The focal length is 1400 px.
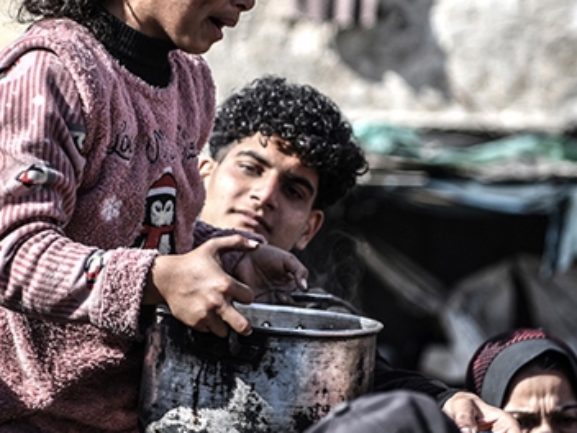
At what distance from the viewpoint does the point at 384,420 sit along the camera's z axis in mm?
1706

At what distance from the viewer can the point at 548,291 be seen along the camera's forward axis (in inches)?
486

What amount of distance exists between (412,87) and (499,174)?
2773 millimetres

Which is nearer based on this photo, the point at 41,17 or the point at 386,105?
the point at 41,17

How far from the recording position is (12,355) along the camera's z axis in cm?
258

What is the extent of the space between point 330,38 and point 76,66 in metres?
12.3

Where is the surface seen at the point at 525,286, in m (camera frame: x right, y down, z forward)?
(2.09, 0.61, 12.49)

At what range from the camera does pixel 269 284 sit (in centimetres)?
267

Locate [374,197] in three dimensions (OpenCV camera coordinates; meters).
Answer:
(0.73, -0.16, 11.98)

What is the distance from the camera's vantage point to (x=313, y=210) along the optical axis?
399cm

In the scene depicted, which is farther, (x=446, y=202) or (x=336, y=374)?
(x=446, y=202)

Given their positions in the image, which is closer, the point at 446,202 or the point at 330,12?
the point at 446,202

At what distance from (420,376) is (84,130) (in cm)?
91

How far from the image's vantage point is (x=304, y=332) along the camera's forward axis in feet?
7.54

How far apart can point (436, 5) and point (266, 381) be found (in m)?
12.5

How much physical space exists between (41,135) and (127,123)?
0.75 feet

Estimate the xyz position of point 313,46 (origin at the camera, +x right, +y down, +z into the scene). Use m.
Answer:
(0.26, -1.78, 14.70)

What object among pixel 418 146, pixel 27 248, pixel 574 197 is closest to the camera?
pixel 27 248

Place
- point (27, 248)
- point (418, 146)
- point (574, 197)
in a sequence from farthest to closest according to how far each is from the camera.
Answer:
point (418, 146), point (574, 197), point (27, 248)

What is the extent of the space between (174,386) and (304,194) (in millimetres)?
1495

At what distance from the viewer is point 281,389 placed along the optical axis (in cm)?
232

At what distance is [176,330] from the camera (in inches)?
92.8

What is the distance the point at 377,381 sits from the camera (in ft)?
9.39
